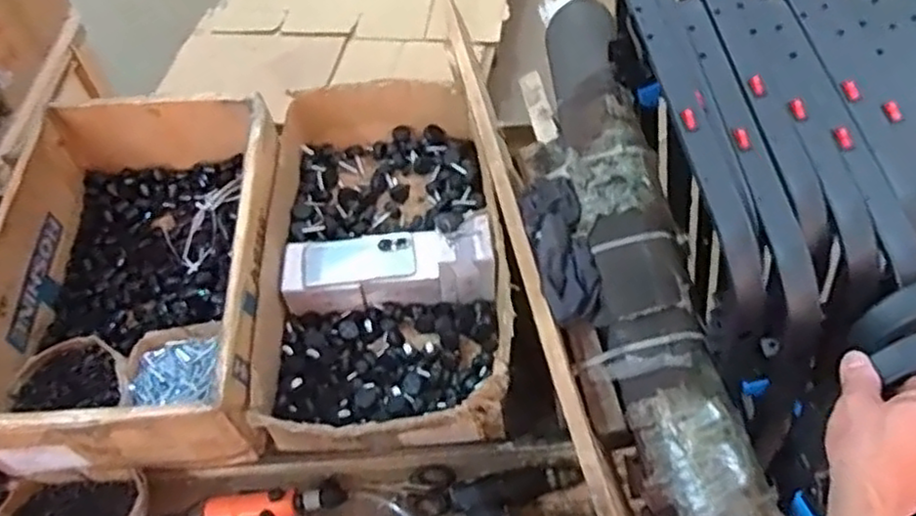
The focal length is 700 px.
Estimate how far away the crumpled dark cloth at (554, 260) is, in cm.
92.5
